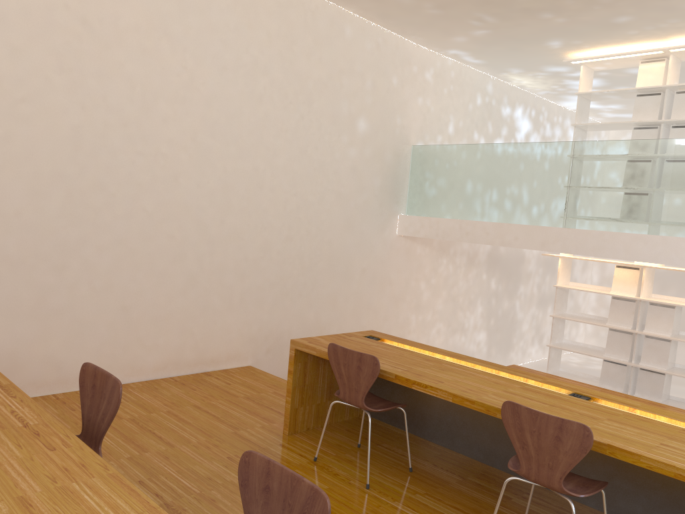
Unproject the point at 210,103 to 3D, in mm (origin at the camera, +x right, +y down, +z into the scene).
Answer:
(-1050, -1221, 4717)

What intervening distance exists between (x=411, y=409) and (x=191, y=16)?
131 inches

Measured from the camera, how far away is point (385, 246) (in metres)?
6.40

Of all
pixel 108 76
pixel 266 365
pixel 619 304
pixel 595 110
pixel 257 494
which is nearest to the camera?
pixel 257 494

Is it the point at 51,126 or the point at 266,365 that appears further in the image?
the point at 266,365

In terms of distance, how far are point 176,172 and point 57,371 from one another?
5.50ft

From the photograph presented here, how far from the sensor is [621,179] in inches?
195

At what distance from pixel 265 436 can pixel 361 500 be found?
0.92 m

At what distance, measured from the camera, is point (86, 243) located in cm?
416

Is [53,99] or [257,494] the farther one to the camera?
[53,99]

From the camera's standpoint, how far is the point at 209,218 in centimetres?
483

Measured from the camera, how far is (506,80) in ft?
25.0

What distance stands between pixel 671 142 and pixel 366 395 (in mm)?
3330

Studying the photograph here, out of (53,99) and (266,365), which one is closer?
(53,99)

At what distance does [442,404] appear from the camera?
377cm

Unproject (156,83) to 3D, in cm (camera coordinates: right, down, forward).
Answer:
(-137, -128, 439)

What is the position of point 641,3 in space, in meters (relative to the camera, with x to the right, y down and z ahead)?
(2.41, -2.04, 4.77)

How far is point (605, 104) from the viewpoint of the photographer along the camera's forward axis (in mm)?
8483

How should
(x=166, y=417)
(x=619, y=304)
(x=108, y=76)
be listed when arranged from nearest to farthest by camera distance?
(x=166, y=417) < (x=108, y=76) < (x=619, y=304)

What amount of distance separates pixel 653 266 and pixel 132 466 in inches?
197

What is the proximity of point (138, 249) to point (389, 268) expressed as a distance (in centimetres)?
291

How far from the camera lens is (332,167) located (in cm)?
573

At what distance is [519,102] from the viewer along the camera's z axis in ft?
26.3
